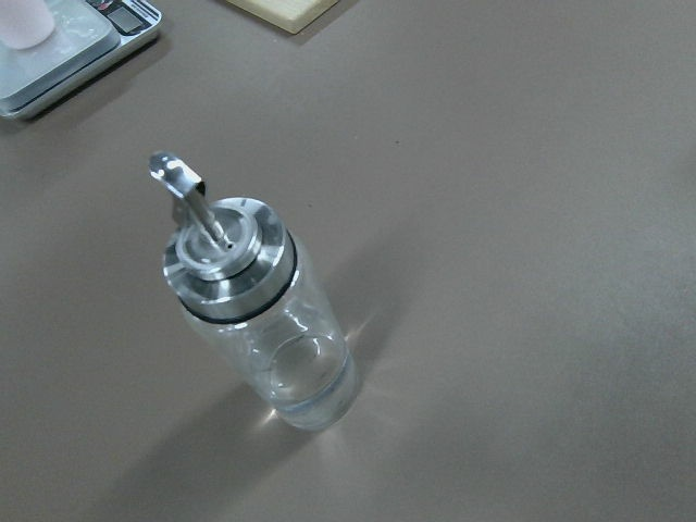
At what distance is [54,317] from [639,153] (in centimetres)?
47.6

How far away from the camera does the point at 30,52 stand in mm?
540

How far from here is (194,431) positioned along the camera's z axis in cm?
33.5

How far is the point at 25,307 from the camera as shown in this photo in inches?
16.26

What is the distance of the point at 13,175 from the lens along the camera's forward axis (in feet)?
1.65

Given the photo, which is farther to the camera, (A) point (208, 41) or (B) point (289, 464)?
(A) point (208, 41)

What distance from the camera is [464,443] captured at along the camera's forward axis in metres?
0.30

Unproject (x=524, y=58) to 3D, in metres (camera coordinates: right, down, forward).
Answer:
(0.160, -0.184, 0.460)

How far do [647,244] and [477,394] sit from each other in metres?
0.16

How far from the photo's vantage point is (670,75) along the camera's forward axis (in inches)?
16.47

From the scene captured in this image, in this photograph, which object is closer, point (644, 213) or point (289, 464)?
point (289, 464)

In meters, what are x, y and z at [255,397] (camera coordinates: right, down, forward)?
(-0.064, 0.093, 0.340)

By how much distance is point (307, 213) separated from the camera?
16.22 inches

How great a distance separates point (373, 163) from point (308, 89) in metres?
0.12

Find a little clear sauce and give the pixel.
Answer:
(310,399)

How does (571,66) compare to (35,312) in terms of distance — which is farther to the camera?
(571,66)

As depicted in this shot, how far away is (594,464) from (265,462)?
19.4cm

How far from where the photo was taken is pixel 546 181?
387mm
